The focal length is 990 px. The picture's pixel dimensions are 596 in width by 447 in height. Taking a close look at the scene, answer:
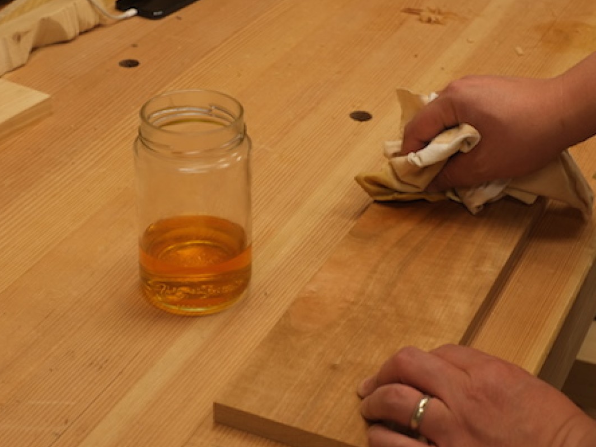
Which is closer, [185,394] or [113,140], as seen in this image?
[185,394]

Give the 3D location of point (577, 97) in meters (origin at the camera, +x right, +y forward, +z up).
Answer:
(0.26, 0.92, 0.12)

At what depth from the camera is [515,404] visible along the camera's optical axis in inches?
27.6

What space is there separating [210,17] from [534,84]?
0.57 m

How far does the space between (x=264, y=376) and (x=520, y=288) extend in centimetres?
27

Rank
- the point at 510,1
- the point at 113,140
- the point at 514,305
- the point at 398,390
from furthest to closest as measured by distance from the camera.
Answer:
the point at 510,1 → the point at 113,140 → the point at 514,305 → the point at 398,390

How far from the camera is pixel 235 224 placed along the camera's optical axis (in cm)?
87

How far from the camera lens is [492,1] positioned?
56.7 inches

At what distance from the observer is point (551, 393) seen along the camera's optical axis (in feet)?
2.33

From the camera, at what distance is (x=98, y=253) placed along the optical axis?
913mm

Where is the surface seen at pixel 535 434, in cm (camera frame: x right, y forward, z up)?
(17, 69, -15)

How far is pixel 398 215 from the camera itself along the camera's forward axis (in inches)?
38.2

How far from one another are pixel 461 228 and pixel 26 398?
435 millimetres

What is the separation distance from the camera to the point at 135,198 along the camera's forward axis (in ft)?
3.21

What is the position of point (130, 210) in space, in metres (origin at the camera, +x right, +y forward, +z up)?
(-0.17, 0.97, 0.01)

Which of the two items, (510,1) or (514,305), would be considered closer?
(514,305)

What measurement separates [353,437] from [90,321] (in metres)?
0.26

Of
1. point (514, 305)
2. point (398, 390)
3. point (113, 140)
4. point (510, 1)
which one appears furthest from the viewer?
point (510, 1)

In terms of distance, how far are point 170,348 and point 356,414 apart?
0.17 metres

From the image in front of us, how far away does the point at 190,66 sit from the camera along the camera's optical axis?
123cm

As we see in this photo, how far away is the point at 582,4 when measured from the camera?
1.43m

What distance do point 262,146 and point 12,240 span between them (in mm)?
295

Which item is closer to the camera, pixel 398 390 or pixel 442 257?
pixel 398 390
